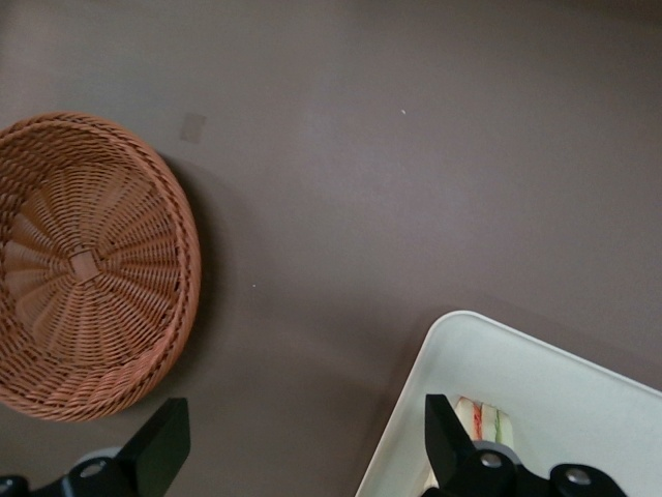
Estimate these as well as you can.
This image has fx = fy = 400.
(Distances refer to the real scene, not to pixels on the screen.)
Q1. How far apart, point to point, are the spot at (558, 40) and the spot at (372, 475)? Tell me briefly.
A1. Somewhere around 17.1 in.

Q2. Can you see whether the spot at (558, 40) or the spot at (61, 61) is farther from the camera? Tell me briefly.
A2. Probably the spot at (61, 61).

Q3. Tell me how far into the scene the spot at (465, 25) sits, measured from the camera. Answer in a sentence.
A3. It's 14.5 in away.

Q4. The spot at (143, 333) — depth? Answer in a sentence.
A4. Its depth is about 16.2 in.

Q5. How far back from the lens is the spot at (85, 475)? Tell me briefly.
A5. 3.9 in or so.

